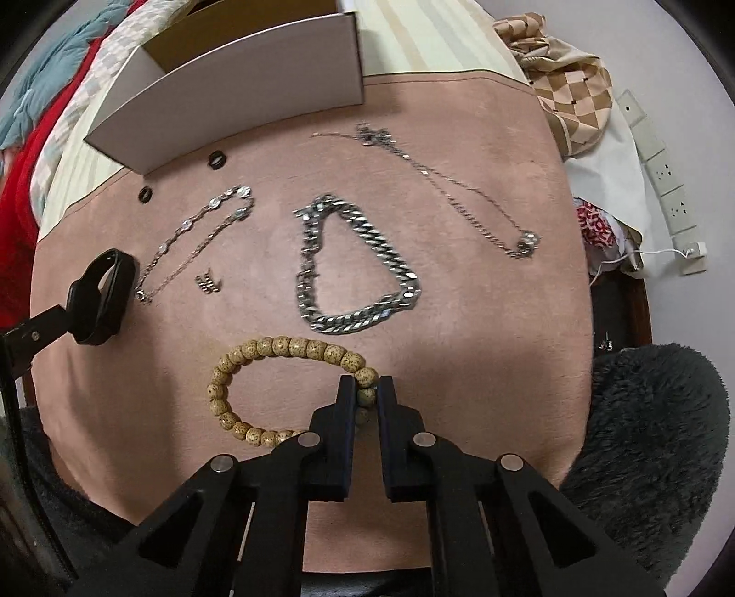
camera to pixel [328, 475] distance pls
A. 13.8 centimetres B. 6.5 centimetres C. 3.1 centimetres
B
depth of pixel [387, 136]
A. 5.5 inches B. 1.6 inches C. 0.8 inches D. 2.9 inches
A
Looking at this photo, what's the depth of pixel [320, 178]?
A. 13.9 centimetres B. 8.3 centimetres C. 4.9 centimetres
A
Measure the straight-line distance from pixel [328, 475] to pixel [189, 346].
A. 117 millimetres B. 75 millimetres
A
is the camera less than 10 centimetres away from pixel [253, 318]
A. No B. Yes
A
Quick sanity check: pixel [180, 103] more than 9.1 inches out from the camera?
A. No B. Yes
A
